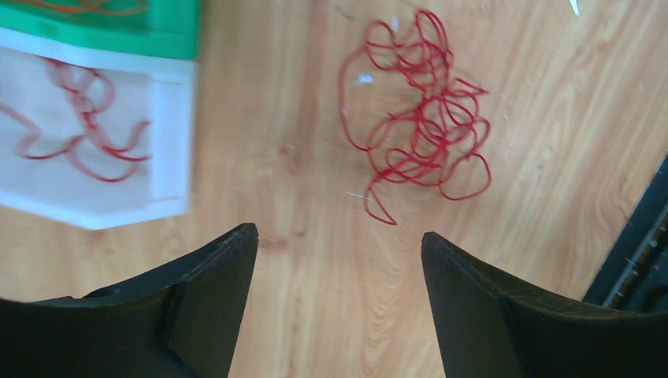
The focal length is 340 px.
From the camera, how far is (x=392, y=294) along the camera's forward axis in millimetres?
322

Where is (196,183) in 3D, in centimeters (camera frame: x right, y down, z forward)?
(-12.7, -0.8, 30.1)

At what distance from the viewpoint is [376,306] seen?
0.330 metres

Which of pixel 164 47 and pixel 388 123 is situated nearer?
pixel 164 47

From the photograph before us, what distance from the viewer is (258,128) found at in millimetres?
274

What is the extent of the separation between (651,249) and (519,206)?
0.116 metres

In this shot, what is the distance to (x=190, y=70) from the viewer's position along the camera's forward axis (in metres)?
0.231

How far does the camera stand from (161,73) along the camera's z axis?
0.220 metres

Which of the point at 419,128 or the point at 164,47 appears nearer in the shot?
the point at 164,47

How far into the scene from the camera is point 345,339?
35.2 cm

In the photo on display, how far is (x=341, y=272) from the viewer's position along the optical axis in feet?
1.046

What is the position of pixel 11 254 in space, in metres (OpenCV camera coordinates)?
(-0.354, 0.067, 0.362)

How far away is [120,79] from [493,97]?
28.5cm

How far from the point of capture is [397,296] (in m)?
0.322

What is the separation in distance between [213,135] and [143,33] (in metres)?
0.092

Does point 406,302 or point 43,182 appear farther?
point 406,302

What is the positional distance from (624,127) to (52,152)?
45.0cm
